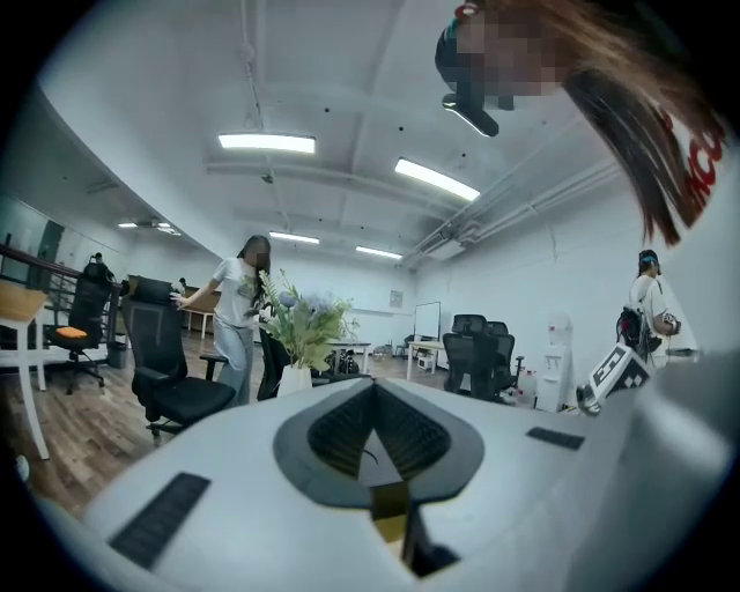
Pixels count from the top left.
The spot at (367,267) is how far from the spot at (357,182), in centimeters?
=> The 3D distance between the spot at (357,182) and the spot at (367,267) comes to 294.7 centimeters.
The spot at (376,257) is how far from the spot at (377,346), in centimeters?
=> The 3D distance between the spot at (377,346) and the spot at (376,257) comes to 283.0 centimeters.
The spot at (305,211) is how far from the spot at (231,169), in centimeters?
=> The 3D distance between the spot at (231,169) and the spot at (305,211) comes to 181.3 centimeters.
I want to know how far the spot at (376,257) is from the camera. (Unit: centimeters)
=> In this image, the depth of the spot at (376,257) is roughly 538.7 centimeters.
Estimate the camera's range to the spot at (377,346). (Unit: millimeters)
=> The spot at (377,346) lies at roughly 5439 millimeters from the camera.
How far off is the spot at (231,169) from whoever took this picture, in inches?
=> In this image, the depth of the spot at (231,169) is roughly 90.0 inches.
